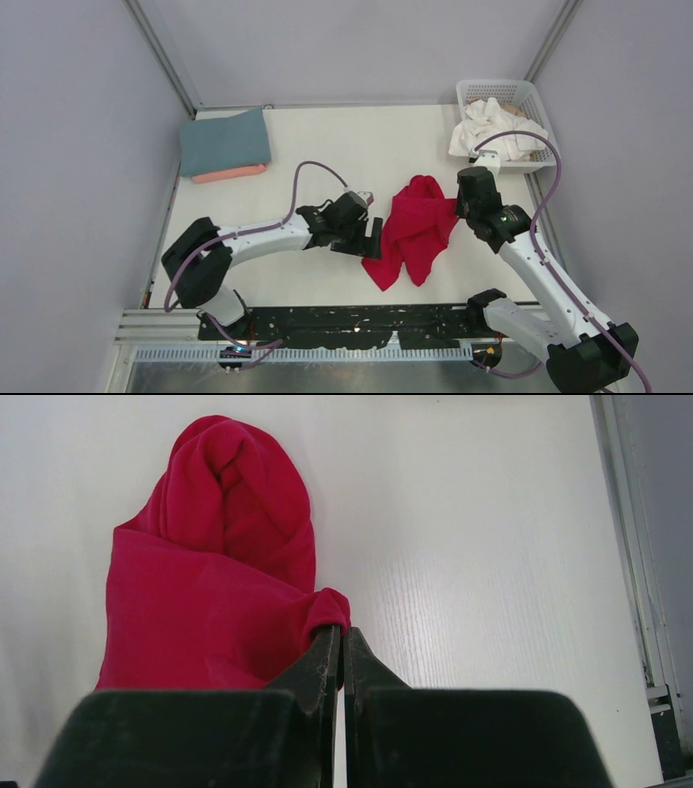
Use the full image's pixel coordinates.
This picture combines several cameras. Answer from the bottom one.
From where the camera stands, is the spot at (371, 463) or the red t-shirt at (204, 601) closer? red t-shirt at (204, 601)
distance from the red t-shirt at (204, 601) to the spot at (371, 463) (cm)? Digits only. 18.5
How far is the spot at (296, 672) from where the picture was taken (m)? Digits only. 0.091
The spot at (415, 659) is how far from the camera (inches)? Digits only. 12.2
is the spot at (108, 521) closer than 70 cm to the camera Yes.
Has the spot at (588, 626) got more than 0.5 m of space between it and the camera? No.
